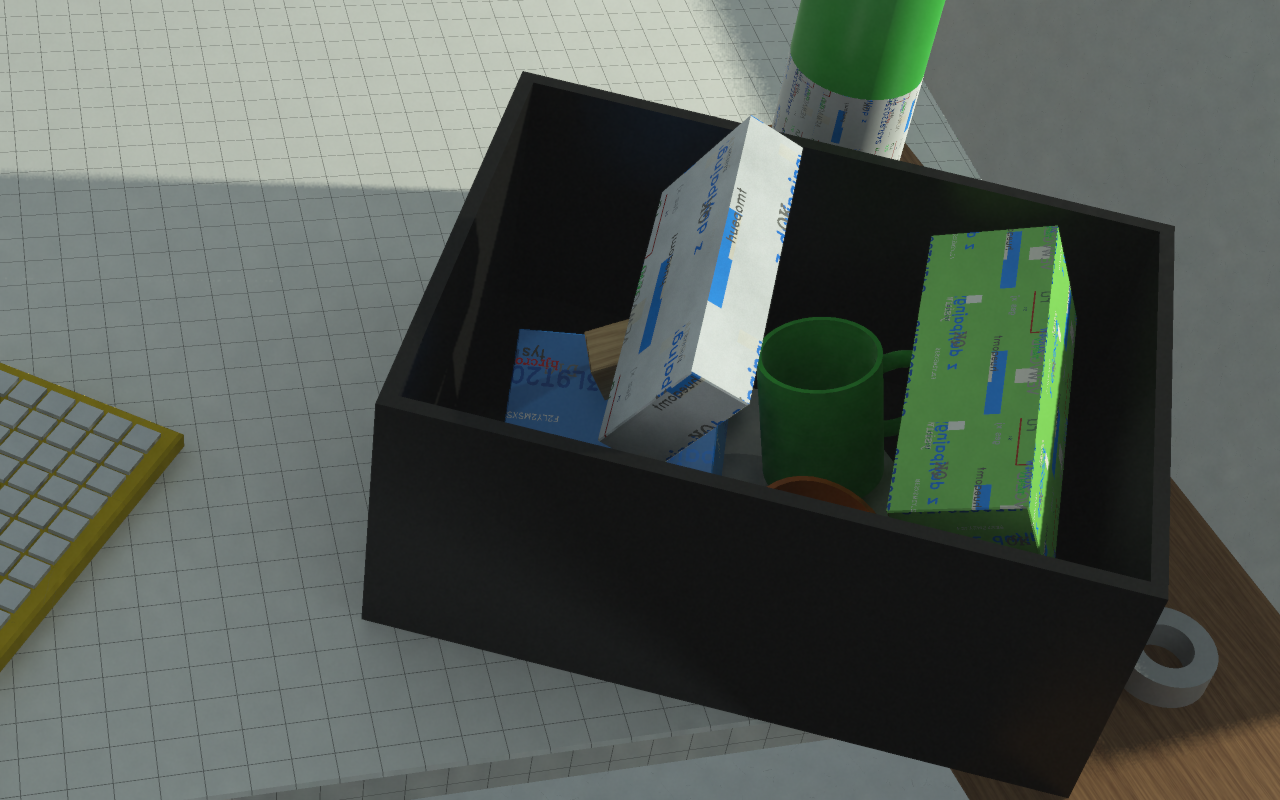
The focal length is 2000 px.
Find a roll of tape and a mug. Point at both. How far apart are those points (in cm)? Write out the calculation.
Roll of tape: pixel (1175, 681), depth ~ 113.6 cm
Mug: pixel (829, 418), depth ~ 112.5 cm
Offset in the image plane ~ 24.7 cm
Depth offset = 113.6 - 112.5 = 1.1 cm
Total distance = sqrt(offset in the image plane**2 + depth offset**2) = sqrt(24.7**2 + 1.1**2) = 24.7 cm
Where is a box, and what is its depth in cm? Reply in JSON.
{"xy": [703, 295], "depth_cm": 101.7}
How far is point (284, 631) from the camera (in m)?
1.100
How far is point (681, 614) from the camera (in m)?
1.054
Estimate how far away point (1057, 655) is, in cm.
101.6
